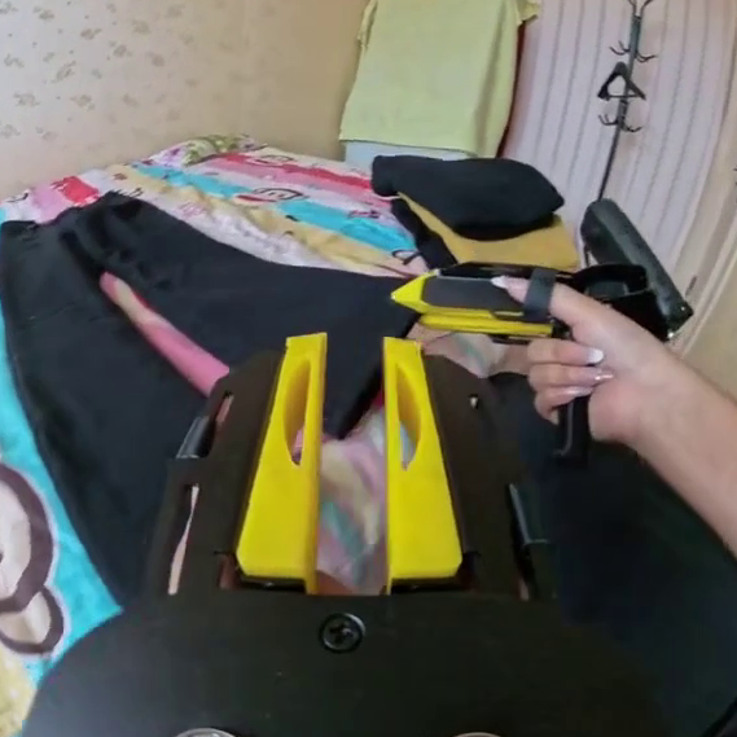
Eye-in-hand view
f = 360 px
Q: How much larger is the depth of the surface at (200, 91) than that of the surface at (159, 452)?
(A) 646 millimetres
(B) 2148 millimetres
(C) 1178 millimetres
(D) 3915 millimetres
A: C
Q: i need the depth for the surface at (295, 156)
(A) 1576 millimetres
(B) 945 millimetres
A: A
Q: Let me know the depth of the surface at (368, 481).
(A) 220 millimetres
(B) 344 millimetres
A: B
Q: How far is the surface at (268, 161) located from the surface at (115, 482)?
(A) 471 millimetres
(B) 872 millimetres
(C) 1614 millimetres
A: C
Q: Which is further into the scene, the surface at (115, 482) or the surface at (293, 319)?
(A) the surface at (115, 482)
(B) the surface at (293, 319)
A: B
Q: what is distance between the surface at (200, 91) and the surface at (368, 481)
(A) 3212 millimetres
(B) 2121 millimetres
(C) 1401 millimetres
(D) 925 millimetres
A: B
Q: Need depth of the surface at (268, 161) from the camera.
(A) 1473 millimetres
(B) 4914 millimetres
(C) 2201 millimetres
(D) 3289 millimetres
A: A
